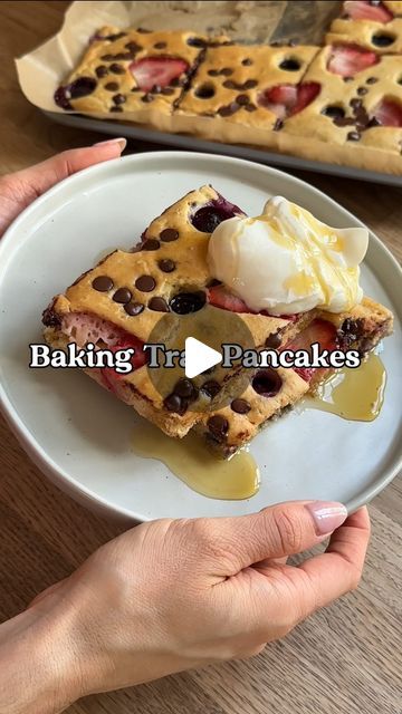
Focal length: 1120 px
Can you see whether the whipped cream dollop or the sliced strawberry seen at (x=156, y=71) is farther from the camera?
the sliced strawberry
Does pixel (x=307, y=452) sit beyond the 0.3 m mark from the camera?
yep
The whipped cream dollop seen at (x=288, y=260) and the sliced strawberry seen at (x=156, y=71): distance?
approximately 0.244 m
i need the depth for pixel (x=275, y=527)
approximately 0.438 m
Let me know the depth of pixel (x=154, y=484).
approximately 0.481 m
